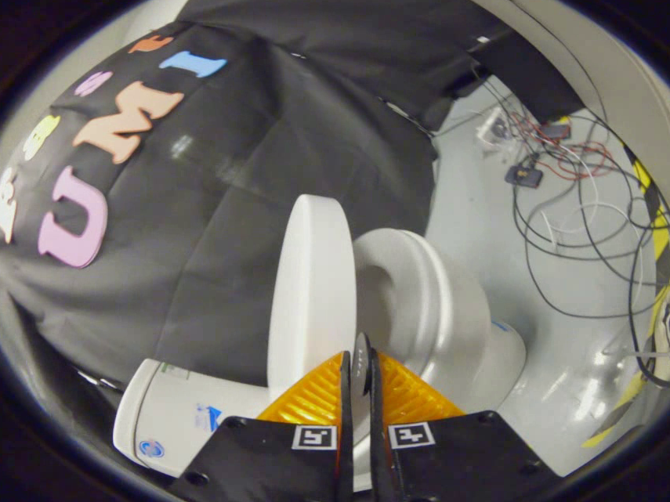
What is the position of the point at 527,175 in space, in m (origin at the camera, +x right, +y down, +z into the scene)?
(0.488, -0.230, 0.496)

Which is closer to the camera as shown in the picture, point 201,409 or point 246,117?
point 201,409

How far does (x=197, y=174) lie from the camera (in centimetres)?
65.2

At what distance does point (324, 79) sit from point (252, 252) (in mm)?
853

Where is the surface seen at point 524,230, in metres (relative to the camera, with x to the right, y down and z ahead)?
(0.449, -0.060, 0.491)

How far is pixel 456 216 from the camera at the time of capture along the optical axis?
77.2 cm

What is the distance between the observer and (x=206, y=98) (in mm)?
642

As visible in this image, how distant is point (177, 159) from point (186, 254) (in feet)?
1.080

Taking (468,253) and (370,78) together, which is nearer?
(468,253)

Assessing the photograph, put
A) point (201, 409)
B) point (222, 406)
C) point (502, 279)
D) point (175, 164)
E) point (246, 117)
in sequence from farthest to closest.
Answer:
point (246, 117) → point (175, 164) → point (502, 279) → point (222, 406) → point (201, 409)

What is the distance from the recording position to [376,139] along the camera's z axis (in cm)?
90.1

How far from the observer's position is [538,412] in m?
0.267

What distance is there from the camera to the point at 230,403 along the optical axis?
1.259 ft

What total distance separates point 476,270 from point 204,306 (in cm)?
75.4

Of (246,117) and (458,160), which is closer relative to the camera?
(246,117)

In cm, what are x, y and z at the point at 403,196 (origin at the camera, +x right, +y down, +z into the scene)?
(25.2, -23.4, 91.9)

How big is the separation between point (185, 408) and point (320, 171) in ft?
2.695

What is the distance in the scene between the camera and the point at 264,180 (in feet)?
2.422

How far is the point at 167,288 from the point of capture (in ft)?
1.973

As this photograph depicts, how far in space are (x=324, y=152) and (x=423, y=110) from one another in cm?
58.9

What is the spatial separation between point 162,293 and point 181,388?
34.2 centimetres

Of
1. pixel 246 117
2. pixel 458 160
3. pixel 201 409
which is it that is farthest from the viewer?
pixel 458 160

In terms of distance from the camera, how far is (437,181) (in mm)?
952
